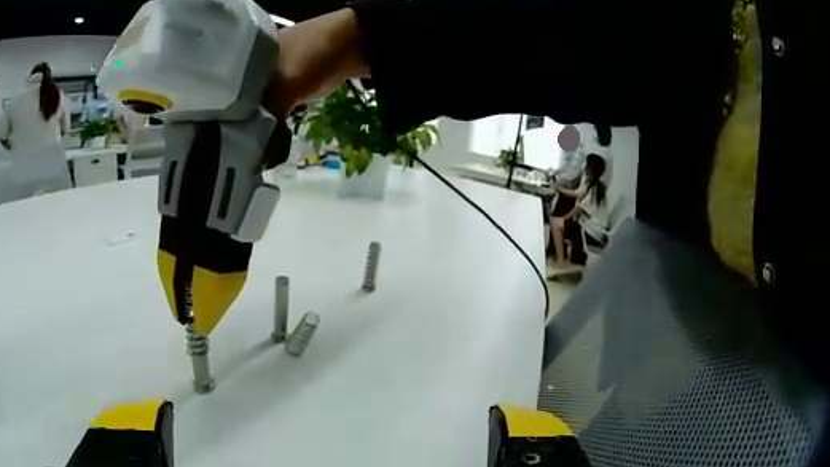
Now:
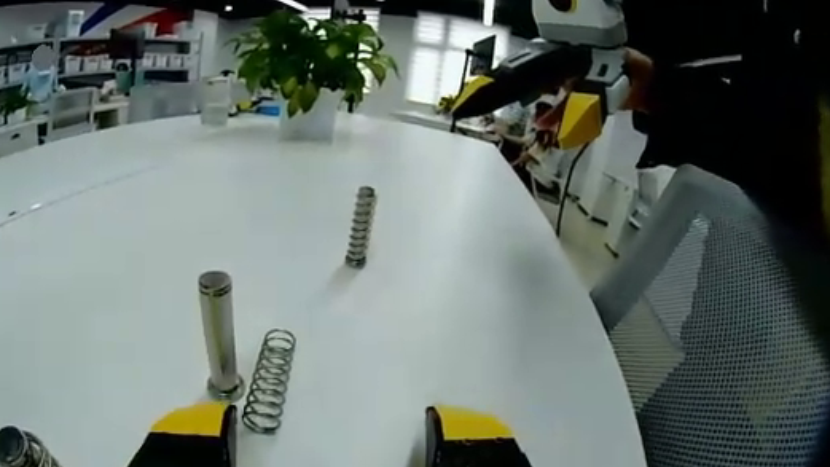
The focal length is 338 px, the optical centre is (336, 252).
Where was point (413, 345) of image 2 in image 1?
[386, 332]
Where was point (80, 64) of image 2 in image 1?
hidden
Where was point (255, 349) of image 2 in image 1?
[298, 324]
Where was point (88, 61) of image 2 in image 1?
hidden
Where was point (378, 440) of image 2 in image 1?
[350, 367]
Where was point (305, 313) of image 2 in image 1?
[329, 311]
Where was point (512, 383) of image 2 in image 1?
[441, 359]
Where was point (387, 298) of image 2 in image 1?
[381, 309]
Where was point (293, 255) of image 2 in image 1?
[330, 282]
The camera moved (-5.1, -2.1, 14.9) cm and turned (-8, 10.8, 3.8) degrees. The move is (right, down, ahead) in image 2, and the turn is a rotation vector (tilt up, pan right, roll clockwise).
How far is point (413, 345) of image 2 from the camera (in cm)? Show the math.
Same point in image 1: (386, 332)
Lens distortion: small
Without the rotation = (386, 332) rotated by (8, -10.8, -3.8) degrees = (325, 281)
Shift in x = 325 - 413 = -88 px
Pixels from centre = 325 - 336 = -11 px
Depth = (focal length × move right - pixels from centre × move ahead) / shift = (338 × (-5.1) - (-11) × 14.9) / (-88) = (-1723.8 - (-163.9)) / (-88) = -1559.9 / (-88) = 17.7 cm
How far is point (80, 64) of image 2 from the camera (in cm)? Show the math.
Same point in image 1: hidden, so can't triangulate
Estimated depth ≈ 328.6 cm
